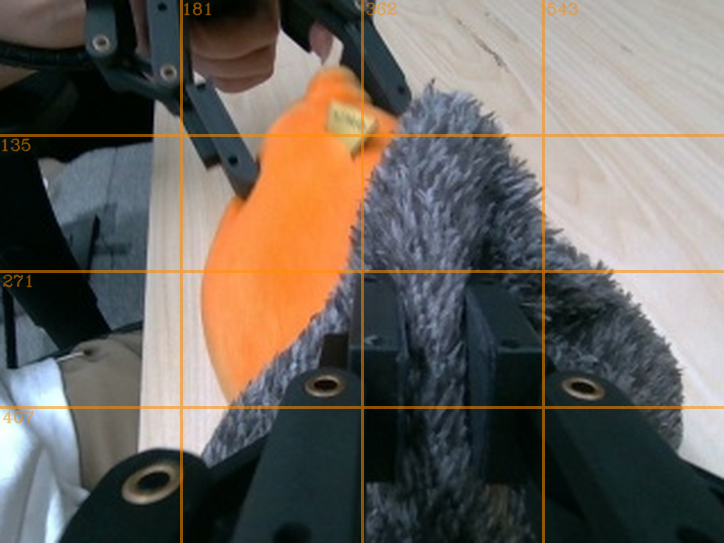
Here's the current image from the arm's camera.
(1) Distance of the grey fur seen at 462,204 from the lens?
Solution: Around 0.09 m
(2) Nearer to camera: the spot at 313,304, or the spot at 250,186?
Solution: The spot at 313,304
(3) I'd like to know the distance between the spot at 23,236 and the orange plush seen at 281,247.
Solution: Around 0.40 m
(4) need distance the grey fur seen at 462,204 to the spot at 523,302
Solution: Around 0.02 m
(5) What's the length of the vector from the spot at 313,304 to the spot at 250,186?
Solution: Around 0.06 m
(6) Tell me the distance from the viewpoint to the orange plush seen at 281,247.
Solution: Around 0.13 m
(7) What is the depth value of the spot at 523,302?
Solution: Around 0.09 m
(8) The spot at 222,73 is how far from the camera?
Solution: Around 0.22 m
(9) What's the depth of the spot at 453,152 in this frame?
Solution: Around 0.09 m
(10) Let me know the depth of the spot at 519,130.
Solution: Around 0.30 m
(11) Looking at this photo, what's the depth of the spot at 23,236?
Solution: Around 0.42 m
